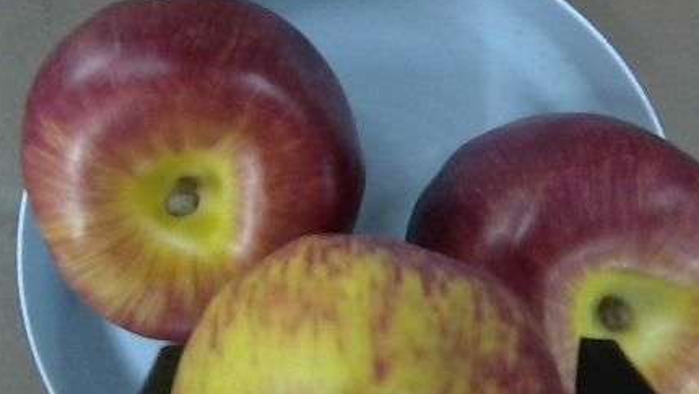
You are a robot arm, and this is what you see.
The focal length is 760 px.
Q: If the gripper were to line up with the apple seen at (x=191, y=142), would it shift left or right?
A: left
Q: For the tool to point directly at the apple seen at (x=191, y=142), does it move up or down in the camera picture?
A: up
